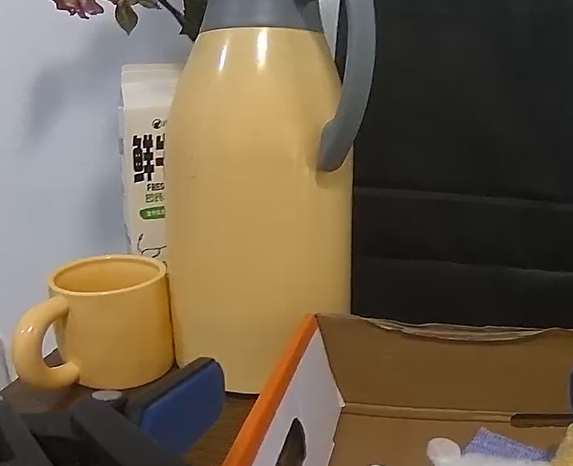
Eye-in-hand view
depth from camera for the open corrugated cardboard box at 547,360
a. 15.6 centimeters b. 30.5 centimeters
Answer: b
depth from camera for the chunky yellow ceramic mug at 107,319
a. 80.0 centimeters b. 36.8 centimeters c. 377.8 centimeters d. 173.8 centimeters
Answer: b
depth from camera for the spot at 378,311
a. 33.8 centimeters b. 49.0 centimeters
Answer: b
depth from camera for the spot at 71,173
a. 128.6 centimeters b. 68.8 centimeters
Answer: b
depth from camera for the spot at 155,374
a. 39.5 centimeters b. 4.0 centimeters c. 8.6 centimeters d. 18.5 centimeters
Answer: a
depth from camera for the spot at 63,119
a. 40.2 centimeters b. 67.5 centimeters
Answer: b
